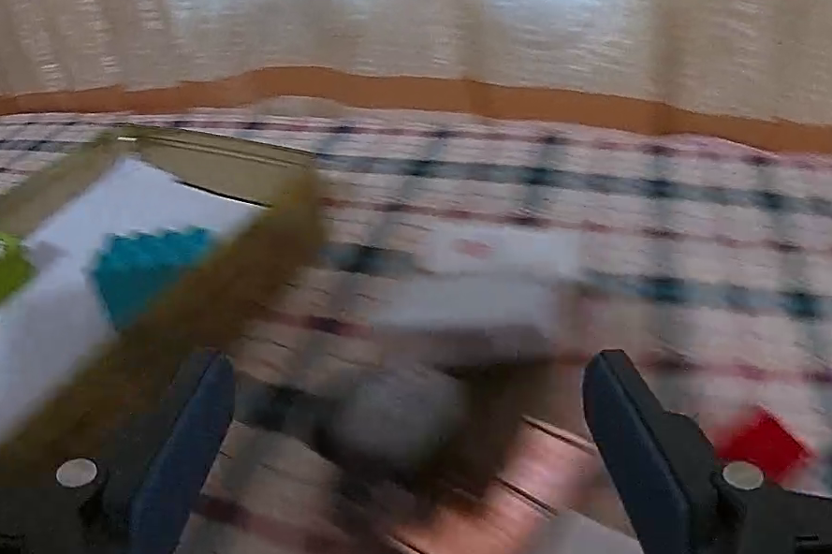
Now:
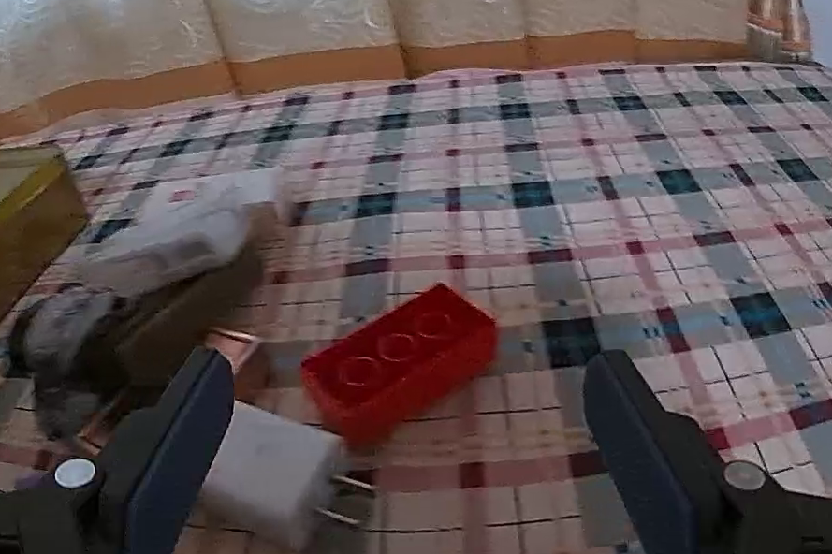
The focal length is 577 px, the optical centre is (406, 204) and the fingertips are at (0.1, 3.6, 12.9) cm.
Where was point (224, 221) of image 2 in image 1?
[543, 299]
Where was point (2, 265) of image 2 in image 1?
[245, 286]
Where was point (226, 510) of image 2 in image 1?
out of view
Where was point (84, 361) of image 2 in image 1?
[429, 461]
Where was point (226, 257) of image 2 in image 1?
[555, 346]
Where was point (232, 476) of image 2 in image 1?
out of view
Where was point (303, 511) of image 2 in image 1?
out of view
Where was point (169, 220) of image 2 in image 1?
[477, 283]
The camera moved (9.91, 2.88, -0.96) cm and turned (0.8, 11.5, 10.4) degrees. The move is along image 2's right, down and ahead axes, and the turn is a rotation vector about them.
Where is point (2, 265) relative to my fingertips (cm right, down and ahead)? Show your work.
In image 1: (245, 286)
Lens distortion: too large to triangulate
Depth ≈ 26.0 cm
Right of the camera ≈ -22.4 cm
Down from the camera ≈ 3.4 cm
From the fingertips = (right, down, depth) − fingertips = (-22.4, 3.4, 26.0) − (0.1, 3.6, 12.9) = (-22.5, -0.2, 13.1) cm
Between the fingers? no
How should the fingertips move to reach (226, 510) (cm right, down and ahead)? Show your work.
In image 1: out of view, so can't triangulate
Depth ≈ 15.2 cm
Right of the camera ≈ -5.5 cm
Down from the camera ≈ 9.4 cm
From the fingertips = (right, down, depth) − fingertips = (-5.5, 9.4, 15.2) − (0.1, 3.6, 12.9) = (-5.6, 5.8, 2.3) cm
Between the fingers? no
